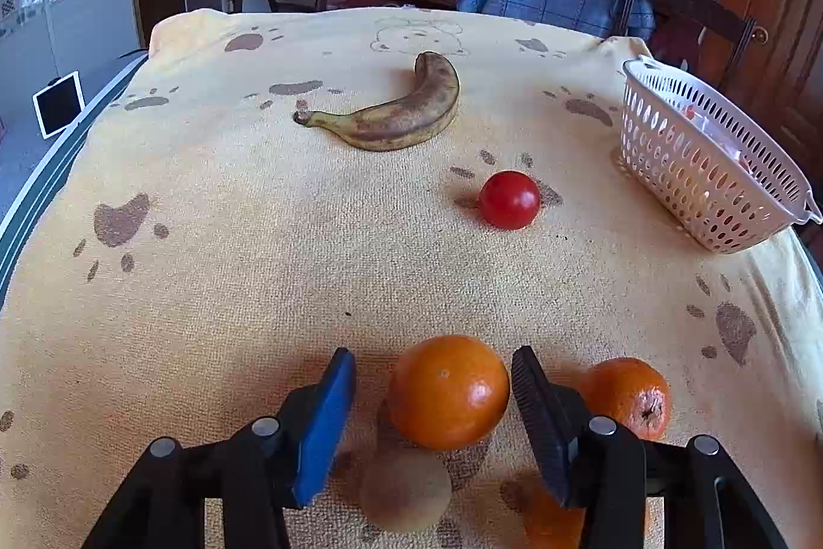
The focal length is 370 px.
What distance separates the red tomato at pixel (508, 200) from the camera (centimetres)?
About 17.1 cm.
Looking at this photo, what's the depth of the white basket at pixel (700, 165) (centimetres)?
About 16.7 cm.
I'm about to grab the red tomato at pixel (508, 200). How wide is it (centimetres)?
About 3.1 cm.
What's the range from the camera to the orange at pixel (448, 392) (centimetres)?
About 9.3 cm.
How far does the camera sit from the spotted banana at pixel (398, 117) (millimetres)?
About 199 mm.
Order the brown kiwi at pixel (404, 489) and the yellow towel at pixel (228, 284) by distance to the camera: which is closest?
The brown kiwi.
